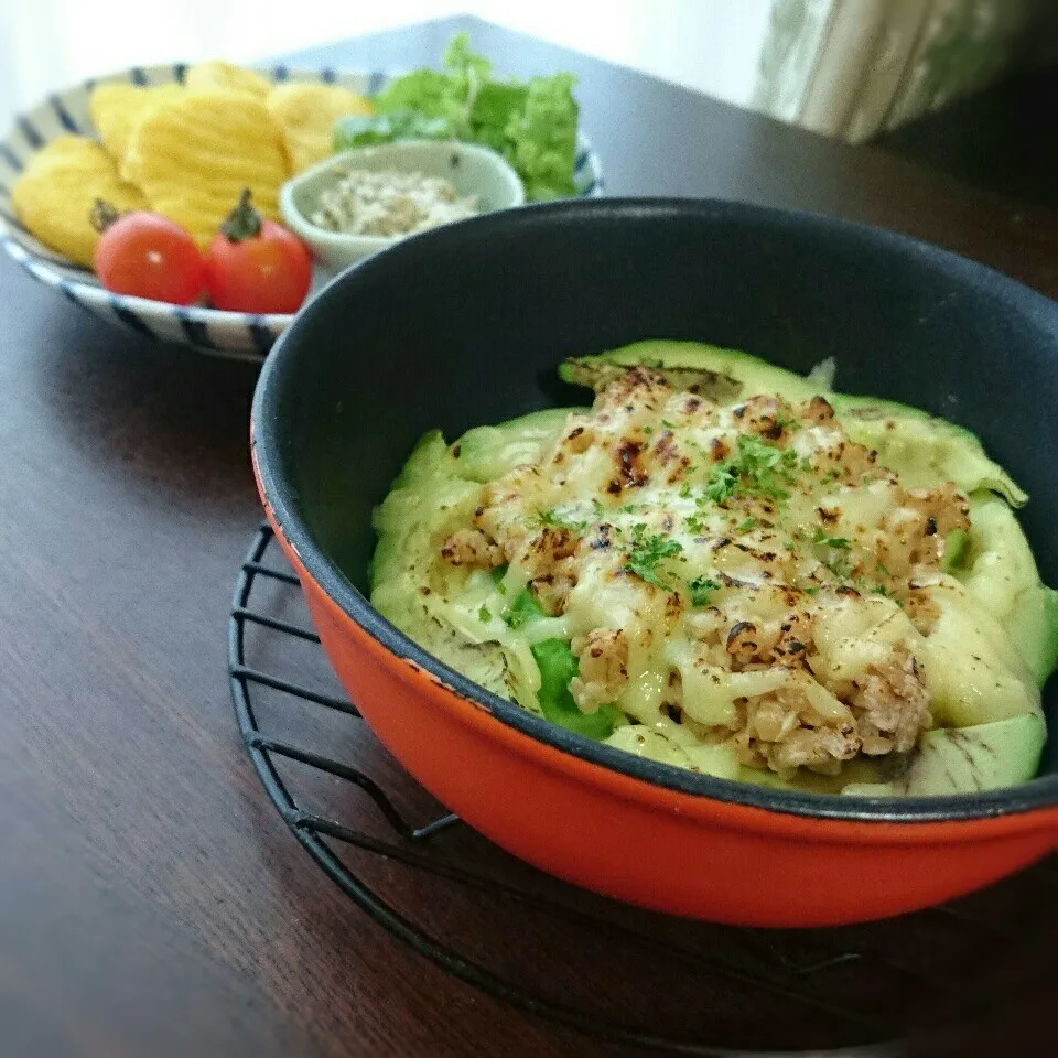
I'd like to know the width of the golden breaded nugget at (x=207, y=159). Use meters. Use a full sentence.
Side to side, the width of the golden breaded nugget at (x=207, y=159) is about 0.049 m.
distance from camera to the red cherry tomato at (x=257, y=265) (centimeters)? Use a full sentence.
The red cherry tomato at (x=257, y=265) has a depth from the camera of 46.9 cm.
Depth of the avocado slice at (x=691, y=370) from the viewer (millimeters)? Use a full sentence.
The estimated depth of the avocado slice at (x=691, y=370) from the camera is 412 mm.
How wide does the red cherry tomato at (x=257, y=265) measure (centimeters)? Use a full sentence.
The red cherry tomato at (x=257, y=265) has a width of 3.0 cm.
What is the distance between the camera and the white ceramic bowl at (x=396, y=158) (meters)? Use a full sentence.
The estimated depth of the white ceramic bowl at (x=396, y=158) from the camera is 0.537 m.
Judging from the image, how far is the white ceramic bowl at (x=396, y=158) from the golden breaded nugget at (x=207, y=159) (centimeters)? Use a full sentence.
Going straight from the white ceramic bowl at (x=396, y=158) to the golden breaded nugget at (x=207, y=159) covers 6.3 cm.
